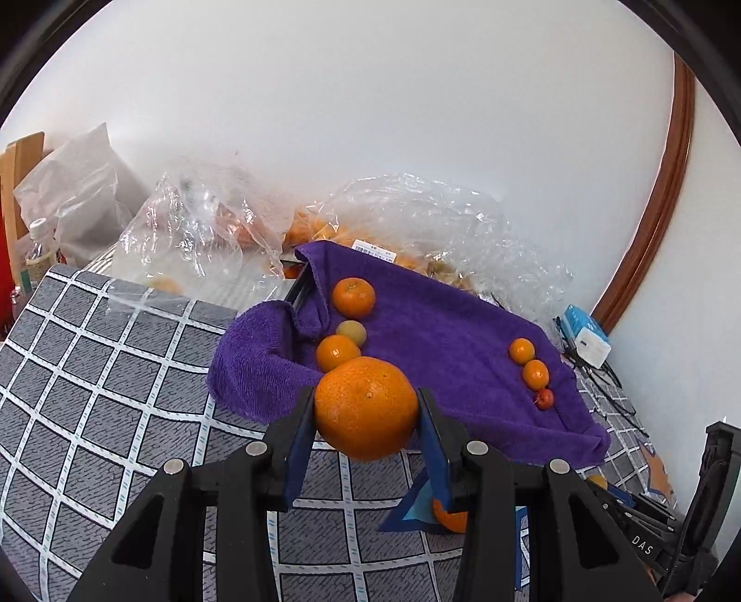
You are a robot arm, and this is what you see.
(1) How wide is the large orange at <366, 400> where the fingers would close on it?
[1] 4 centimeters [2] 2 centimeters
Solution: [1] 4 centimeters
(2) Depth to the purple towel at <448, 339>, please.
[1] 57 centimeters [2] 16 centimeters [3] 30 centimeters [4] 9 centimeters
Solution: [3] 30 centimeters
(3) Estimate how far from the lens the large orange at <366, 400> is.
[1] 10 centimeters [2] 6 centimeters [3] 17 centimeters [4] 3 centimeters
Solution: [1] 10 centimeters
